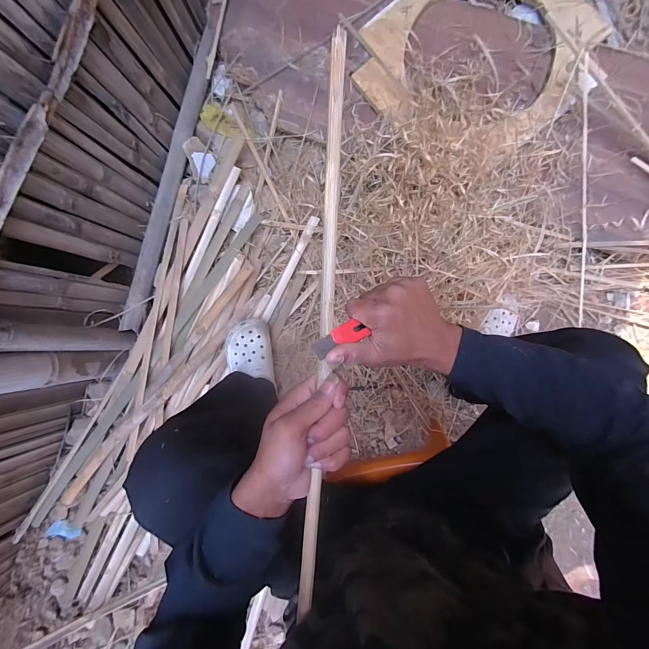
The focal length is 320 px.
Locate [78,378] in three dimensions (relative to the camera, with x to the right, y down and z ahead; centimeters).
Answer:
(-51.0, 11.1, 66.9)

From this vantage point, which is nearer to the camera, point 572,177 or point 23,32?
point 23,32

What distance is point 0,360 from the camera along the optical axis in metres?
0.526

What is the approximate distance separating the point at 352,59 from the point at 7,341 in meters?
0.916

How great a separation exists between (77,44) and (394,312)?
0.682m

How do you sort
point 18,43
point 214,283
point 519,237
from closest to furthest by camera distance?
point 18,43, point 519,237, point 214,283

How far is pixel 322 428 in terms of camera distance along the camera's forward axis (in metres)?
0.287

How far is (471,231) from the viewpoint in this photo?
662mm

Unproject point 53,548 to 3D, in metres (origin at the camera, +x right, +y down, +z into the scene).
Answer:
(-0.640, 0.528, 0.762)

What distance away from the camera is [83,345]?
0.656 metres

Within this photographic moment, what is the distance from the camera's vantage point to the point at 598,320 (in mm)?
751

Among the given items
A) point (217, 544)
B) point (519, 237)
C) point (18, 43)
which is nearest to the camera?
point (217, 544)

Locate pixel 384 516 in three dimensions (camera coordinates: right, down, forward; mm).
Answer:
(85, 274, 461)

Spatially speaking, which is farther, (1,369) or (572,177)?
(572,177)

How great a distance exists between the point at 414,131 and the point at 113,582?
119.3 cm

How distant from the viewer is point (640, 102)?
675mm

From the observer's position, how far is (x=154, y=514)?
12.89 inches

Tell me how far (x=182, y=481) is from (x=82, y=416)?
64.5 centimetres

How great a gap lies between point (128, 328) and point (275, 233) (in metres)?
0.409

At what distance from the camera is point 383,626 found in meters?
0.259

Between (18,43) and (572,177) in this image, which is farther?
(572,177)

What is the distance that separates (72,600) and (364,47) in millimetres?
1441

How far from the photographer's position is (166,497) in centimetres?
31.8
